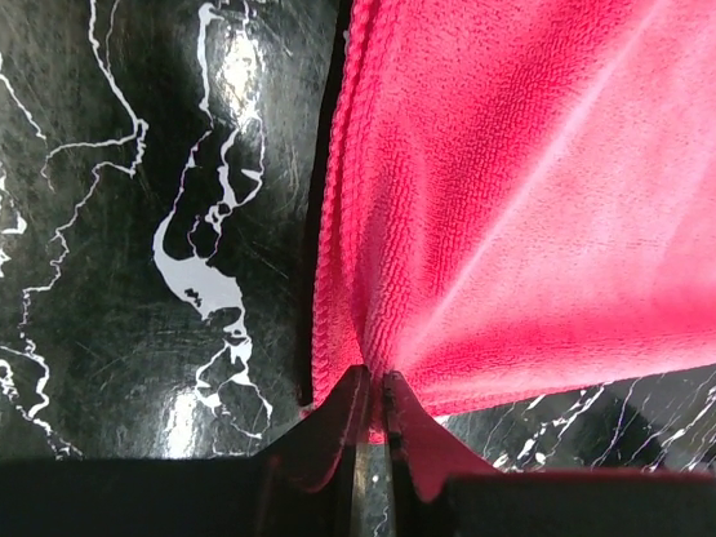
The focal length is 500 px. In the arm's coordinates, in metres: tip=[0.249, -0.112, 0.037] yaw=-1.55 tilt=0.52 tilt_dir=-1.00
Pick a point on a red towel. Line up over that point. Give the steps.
Red towel: at (559, 203)
Where the gripper would land: (376, 377)
Gap right in the picture ≈ 0.079 m
Gap up in the picture ≈ 0.034 m
Picture right, in the arm's axes = (cos(yaw), sin(yaw)) = (cos(-1.55), sin(-1.55)) = (0.021, -1.000)
Picture up, in the arm's axes = (-sin(yaw), cos(yaw)) = (1.000, 0.021)
Move = gap right × picture right + gap up × picture up = 0.079 × (0.021, -1.000) + 0.034 × (1.000, 0.021) = (0.036, -0.078) m
Goal = tip + move = (0.249, -0.112) + (0.036, -0.078) = (0.285, -0.190) m
Length of the move = √(0.036² + (-0.078)²) = 0.086 m
Lined up already (within 0.02 m)? 0.086 ≥ 0.02, so no
